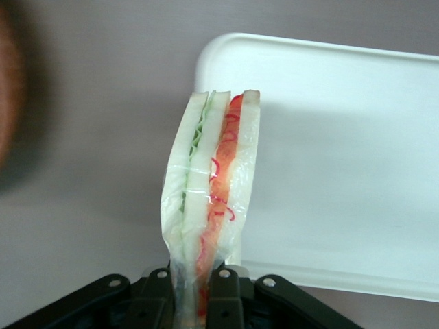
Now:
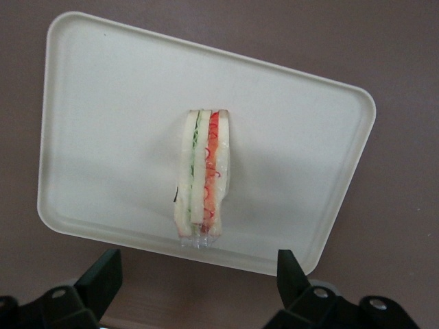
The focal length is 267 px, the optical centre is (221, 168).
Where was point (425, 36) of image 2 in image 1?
out of view
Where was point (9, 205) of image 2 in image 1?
[155, 248]
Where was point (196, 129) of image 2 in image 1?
moved
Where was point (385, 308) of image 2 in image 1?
on the gripper
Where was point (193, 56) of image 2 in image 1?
[375, 65]
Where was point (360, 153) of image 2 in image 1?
out of view
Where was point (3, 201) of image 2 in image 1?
[149, 245]
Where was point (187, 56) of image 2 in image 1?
[368, 66]
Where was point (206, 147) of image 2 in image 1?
moved
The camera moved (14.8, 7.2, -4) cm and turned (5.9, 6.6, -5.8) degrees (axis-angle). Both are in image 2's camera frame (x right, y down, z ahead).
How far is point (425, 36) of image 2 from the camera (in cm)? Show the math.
In image 1: out of view, so can't triangulate
Depth ≈ 29.5 cm
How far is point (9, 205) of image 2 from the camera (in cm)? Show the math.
In image 1: (155, 248)
Lens distortion: small
Corrected for the turn = (155, 248) rotated by (-5.9, -6.6, 5.8) degrees = (108, 273)
Parallax in x = 108 - 9 = 99 px
Pixels from centre = 108 - 221 = -113 px
Depth = (focal length * move right - pixels from centre * move ahead) / parallax = (267 * 14.8 - (-113) * (-4)) / 99 = (3951.6 - 452) / 99 = 3499.6 / 99 = 35.3 cm
